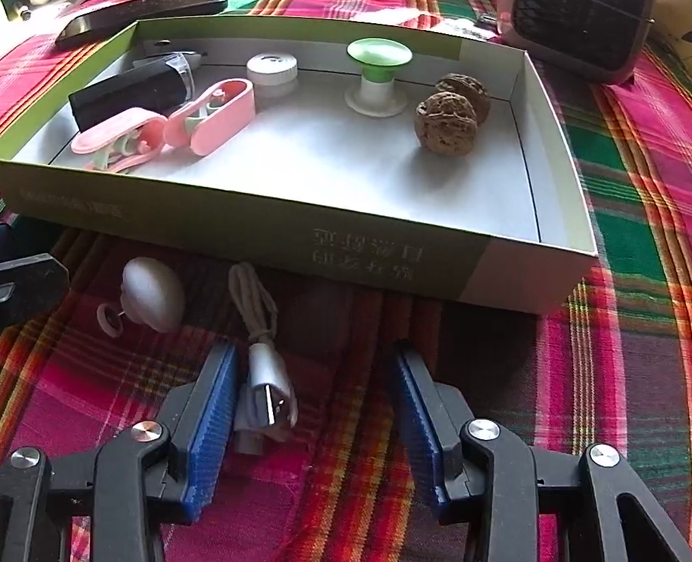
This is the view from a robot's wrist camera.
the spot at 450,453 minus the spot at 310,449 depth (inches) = -1.5
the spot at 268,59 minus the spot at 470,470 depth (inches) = 4.9
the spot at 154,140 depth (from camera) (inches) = 6.9
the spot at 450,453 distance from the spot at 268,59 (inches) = 8.1
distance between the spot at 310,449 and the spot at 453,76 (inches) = 7.1
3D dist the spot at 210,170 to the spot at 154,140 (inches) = 1.3
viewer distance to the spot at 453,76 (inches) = 7.4
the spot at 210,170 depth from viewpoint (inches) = 6.9
